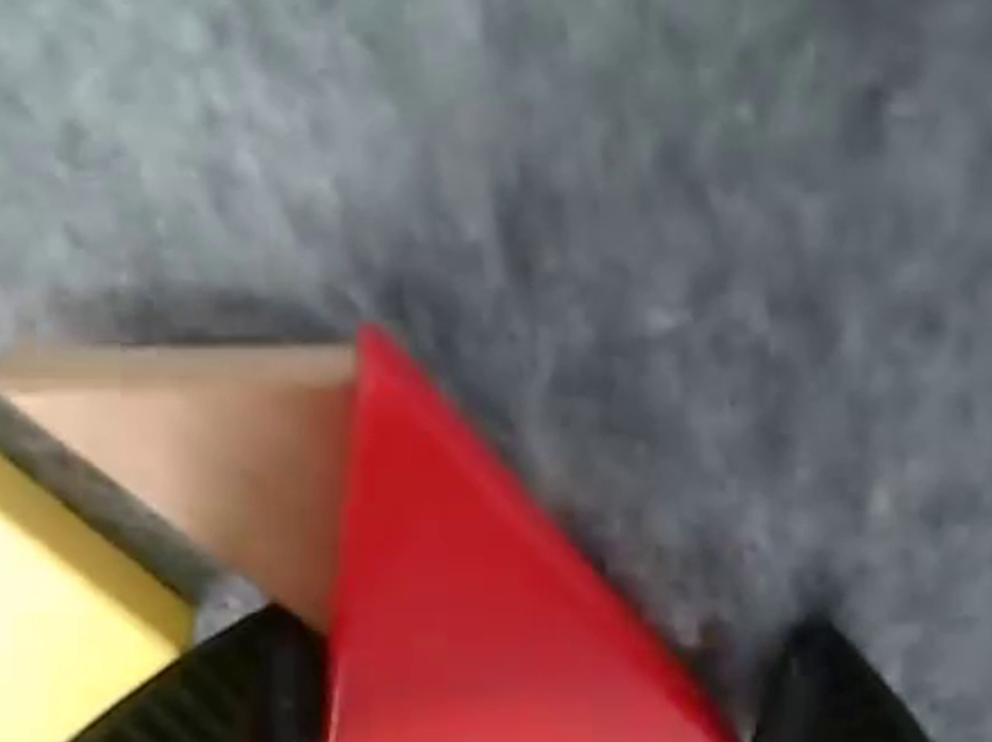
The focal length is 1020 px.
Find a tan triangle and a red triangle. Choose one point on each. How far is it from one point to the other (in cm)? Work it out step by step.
Tan triangle: at (225, 439), depth: about 9.9 cm
Red triangle: at (523, 738), depth: about 11.3 cm
Offset in the image plane: about 4.5 cm
Depth offset = 11.3 - 9.9 = 1.4 cm
Straight-line distance = sqrt(offset in the image plane^2 + depth offset^2) = sqrt(4.5^2 + 1.4^2) = 4.7 cm
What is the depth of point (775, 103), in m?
0.090
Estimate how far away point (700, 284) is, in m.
0.097
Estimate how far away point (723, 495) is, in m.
0.107
